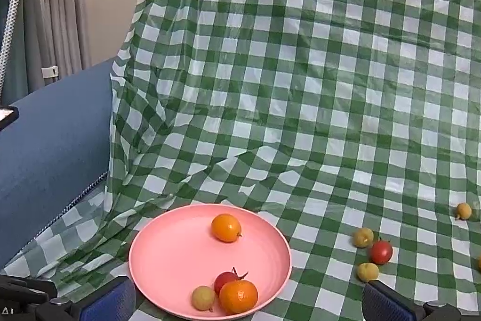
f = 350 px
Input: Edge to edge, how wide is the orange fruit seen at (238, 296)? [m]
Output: About 0.042 m.
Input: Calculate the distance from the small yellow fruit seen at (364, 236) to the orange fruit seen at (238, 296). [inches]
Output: About 8.5 in.
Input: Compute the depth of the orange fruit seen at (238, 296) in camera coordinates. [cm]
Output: About 35.1 cm.
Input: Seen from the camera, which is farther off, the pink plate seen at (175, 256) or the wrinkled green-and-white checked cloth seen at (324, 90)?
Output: The wrinkled green-and-white checked cloth.
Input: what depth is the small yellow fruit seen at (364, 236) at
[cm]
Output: About 47.4 cm.
